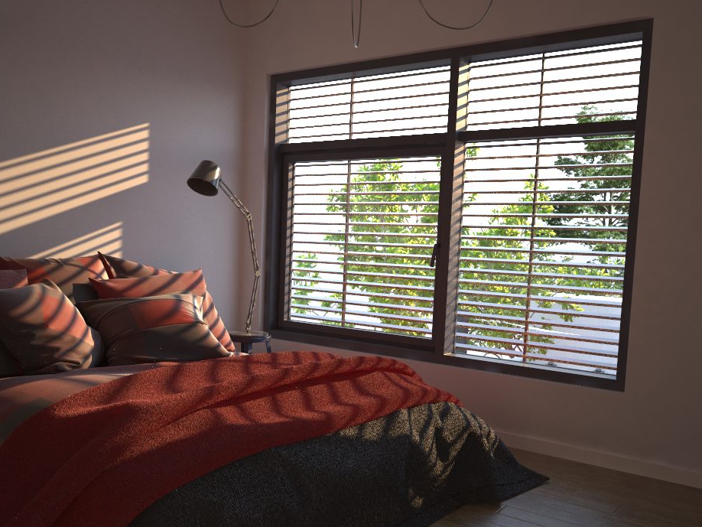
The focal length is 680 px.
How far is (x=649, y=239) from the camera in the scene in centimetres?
349

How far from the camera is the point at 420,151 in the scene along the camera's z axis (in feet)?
14.5

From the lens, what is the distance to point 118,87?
4239mm

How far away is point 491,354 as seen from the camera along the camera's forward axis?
4.17 metres

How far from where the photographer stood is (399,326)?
4.56 meters

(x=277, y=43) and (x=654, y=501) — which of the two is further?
(x=277, y=43)

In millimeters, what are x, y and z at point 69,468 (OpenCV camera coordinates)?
(-795, 579, 1882)

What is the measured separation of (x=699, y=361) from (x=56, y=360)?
3.04 meters

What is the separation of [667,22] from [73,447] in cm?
331

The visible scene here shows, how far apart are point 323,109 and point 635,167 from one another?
2.25m

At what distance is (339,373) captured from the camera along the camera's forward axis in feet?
9.48

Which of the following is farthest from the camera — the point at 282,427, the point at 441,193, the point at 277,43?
the point at 277,43

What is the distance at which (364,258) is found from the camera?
473 cm

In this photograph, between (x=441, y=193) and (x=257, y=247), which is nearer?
(x=441, y=193)

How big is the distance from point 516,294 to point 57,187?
276 cm

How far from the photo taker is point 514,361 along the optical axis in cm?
408

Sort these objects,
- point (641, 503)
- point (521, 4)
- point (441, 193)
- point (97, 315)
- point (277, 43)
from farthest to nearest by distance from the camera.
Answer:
point (277, 43) → point (441, 193) → point (521, 4) → point (97, 315) → point (641, 503)

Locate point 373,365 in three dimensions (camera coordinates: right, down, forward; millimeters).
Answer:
(103, 465, 3070)

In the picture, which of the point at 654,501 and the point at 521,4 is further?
the point at 521,4

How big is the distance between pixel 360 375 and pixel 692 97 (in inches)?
83.6

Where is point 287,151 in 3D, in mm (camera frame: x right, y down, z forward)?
(-471, -826, 5052)

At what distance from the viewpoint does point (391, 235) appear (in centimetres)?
460

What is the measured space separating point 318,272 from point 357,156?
2.91ft
